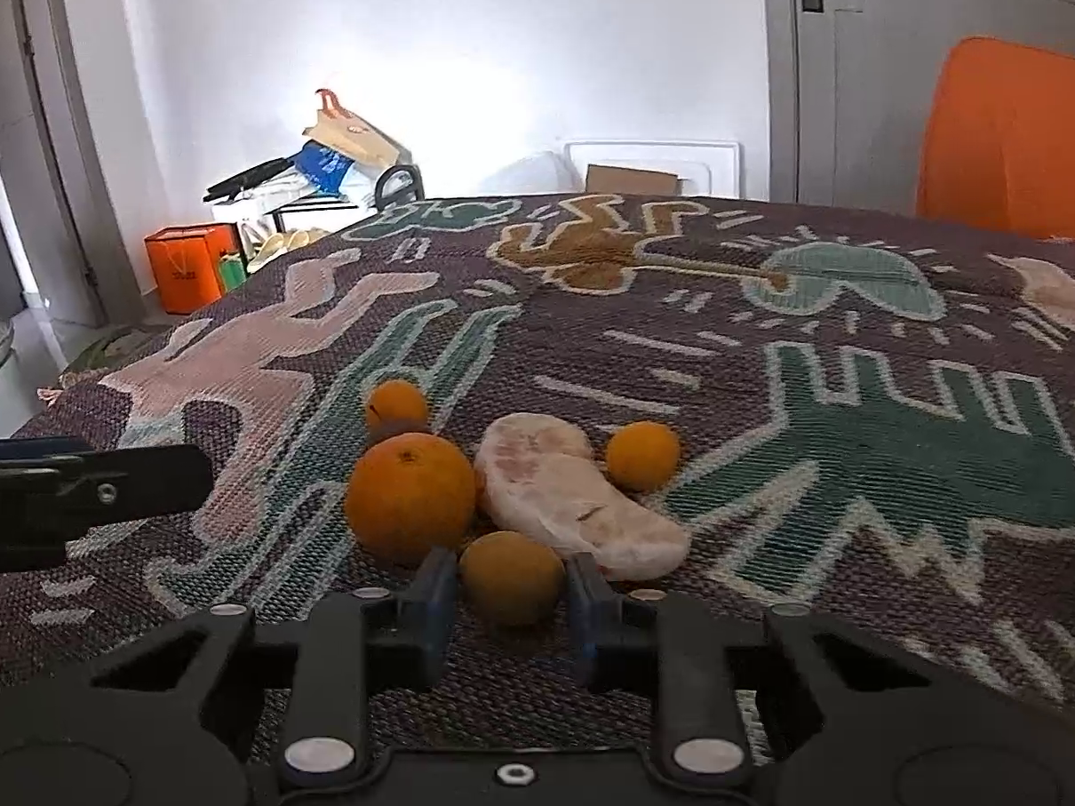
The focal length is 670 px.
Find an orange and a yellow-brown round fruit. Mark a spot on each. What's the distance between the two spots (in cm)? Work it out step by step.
Orange: pixel (410, 494), depth ≈ 19.3 cm
Yellow-brown round fruit: pixel (642, 454), depth ≈ 21.7 cm
Offset across the image ≈ 7.3 cm
Depth offset = 21.7 - 19.3 = 2.4 cm
Distance = √(offset across the image² + depth offset²) = √(7.3² + 2.4²) = 7.7 cm
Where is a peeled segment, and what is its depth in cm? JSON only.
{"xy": [544, 486], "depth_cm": 20.5}
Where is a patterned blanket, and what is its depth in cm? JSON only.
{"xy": [889, 402], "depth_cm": 23.8}
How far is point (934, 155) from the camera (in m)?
0.529
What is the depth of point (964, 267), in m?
0.324
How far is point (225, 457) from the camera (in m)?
0.267
